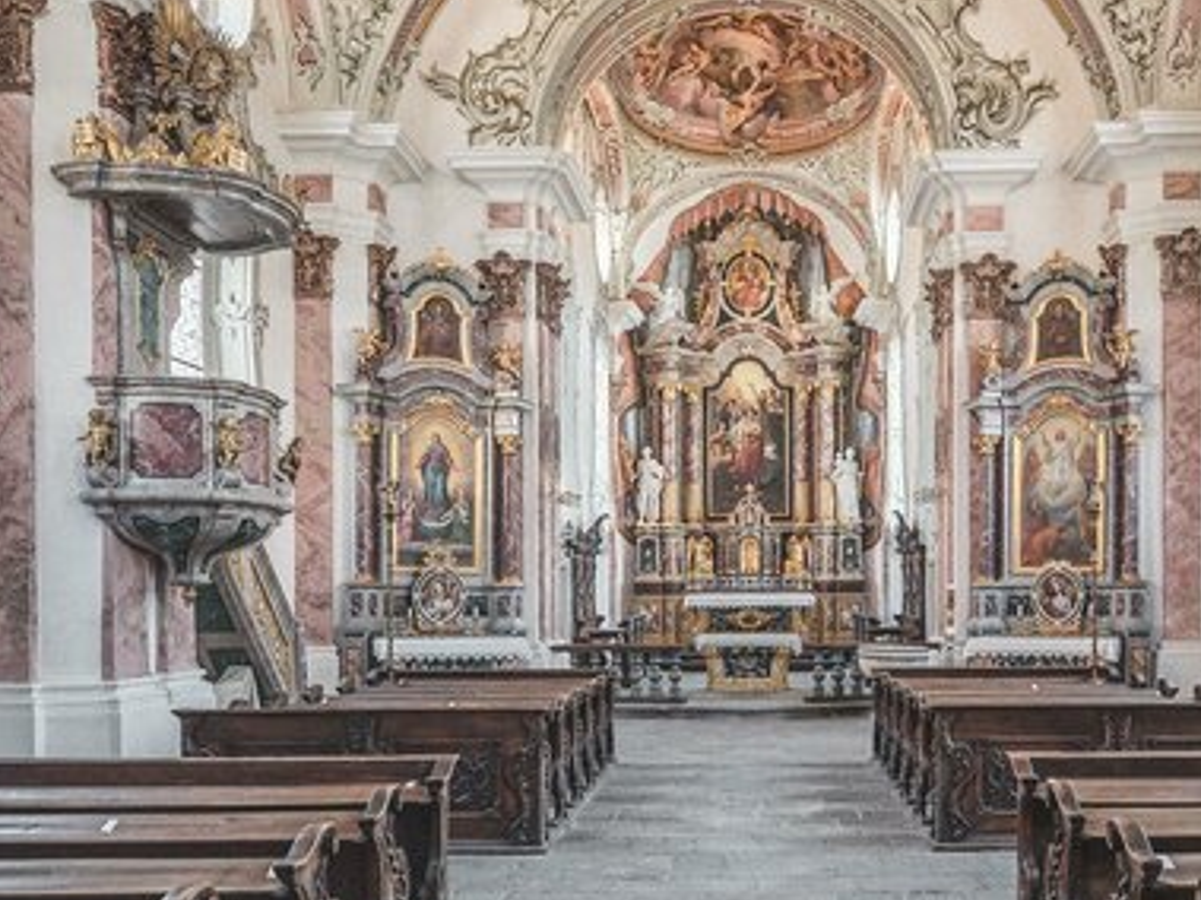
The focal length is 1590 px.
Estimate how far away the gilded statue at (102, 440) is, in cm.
884.4
